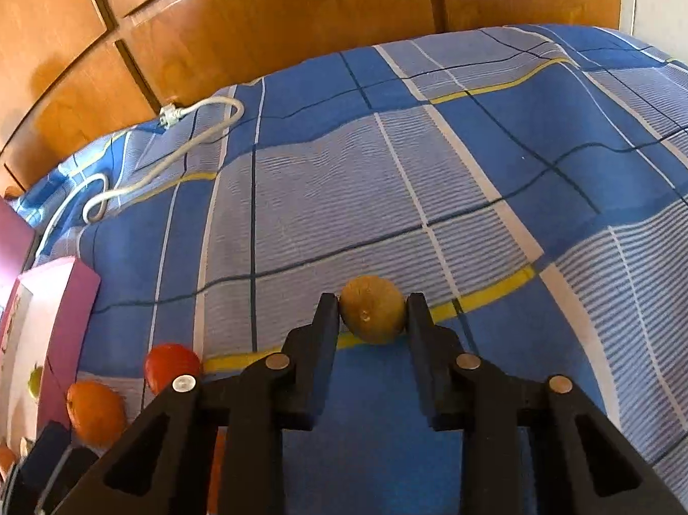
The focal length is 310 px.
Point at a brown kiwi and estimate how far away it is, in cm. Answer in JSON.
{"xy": [372, 314], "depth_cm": 11.0}
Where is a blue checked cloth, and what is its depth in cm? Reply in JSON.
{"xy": [480, 169], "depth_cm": 17.3}
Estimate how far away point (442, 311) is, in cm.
12.6
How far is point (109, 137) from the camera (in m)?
0.316
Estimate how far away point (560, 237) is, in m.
0.124
